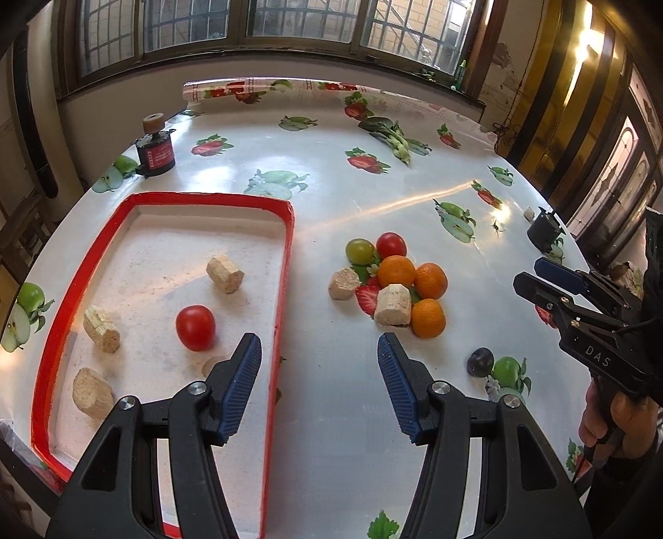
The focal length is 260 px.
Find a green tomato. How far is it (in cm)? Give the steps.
Location: (360, 249)
Opposite edges: (345, 249), (373, 253)
Span in the image = sqrt((373 - 345)**2 + (253 - 249)**2) = 28 px
True span ~ 2.8 cm
Distance = focal length * true span / span in the image = 260 * 2.8 / 28 = 26.0 cm
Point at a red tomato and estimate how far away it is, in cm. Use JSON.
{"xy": [194, 322], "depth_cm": 16.4}
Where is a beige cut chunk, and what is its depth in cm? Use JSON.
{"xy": [102, 324], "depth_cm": 14.5}
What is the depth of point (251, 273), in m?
0.230
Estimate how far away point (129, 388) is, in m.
0.144
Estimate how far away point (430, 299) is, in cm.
20.7
